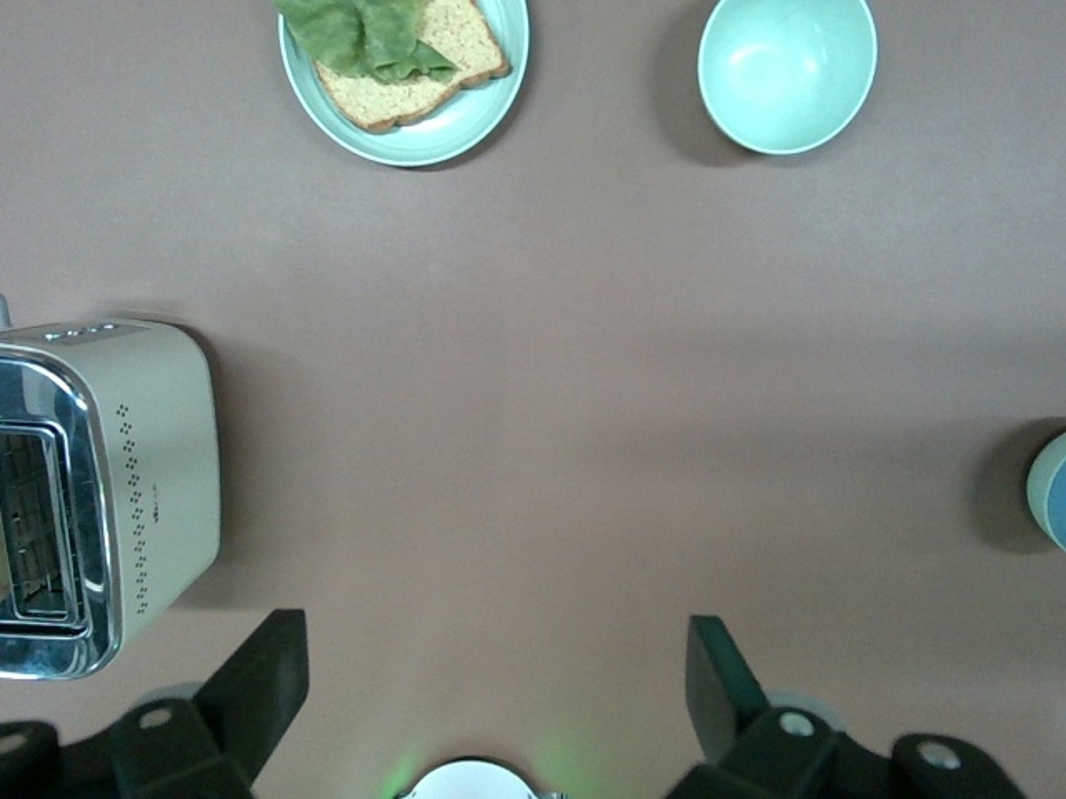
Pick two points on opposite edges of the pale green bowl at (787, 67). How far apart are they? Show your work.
True span ~ 13.3 cm
Edges: (698, 77), (871, 77)
Span in pixels = 871 - 698 = 173 px
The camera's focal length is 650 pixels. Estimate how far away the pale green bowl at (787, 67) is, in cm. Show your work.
Depth = focal length * true span / span in pixels = 650 * 13.3 / 173 = 50.0 cm
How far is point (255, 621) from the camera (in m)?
0.66
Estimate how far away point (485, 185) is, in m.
0.56
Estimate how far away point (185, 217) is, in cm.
56.6
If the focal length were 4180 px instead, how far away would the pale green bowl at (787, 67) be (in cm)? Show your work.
Depth = focal length * true span / span in pixels = 4180 * 13.3 / 173 = 321.4 cm
